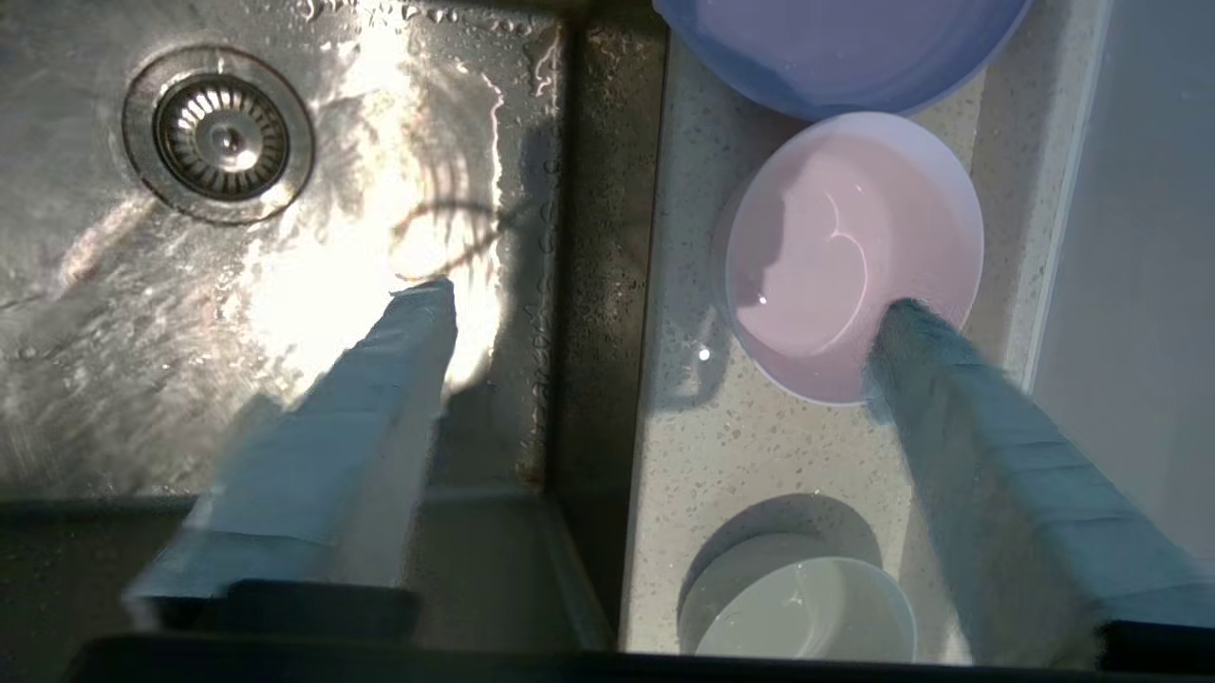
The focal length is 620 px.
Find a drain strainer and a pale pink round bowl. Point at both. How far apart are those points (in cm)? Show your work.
Drain strainer: pixel (216, 131), depth ≈ 42.5 cm
Pale pink round bowl: pixel (850, 224), depth ≈ 29.2 cm
Offset across the image ≈ 39.6 cm
Depth offset = 42.5 - 29.2 = 13.3 cm
Distance = √(offset across the image² + depth offset²) = √(39.6² + 13.3²) = 41.8 cm
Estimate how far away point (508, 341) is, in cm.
48.6
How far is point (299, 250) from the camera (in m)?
0.446
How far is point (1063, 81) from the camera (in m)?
0.265
